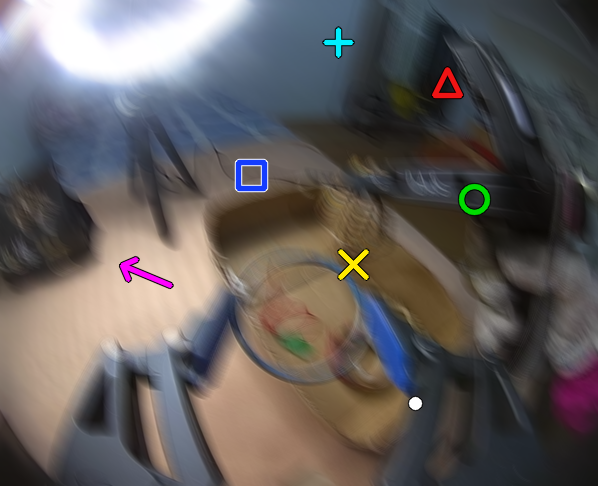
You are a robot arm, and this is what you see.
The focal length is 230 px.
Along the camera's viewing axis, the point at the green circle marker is 3.0 inches out.
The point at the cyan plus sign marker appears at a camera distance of 53.6 inches.
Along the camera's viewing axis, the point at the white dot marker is 1.9 inches out.
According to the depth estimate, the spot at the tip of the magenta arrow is 9.0 inches from the camera.
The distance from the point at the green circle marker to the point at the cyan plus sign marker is 79.9 inches.
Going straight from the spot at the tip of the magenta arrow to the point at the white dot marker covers 12.4 inches.
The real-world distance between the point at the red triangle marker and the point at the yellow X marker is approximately 91.5 inches.
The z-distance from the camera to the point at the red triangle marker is 58.2 inches.
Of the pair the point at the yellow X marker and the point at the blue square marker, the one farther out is the point at the blue square marker.
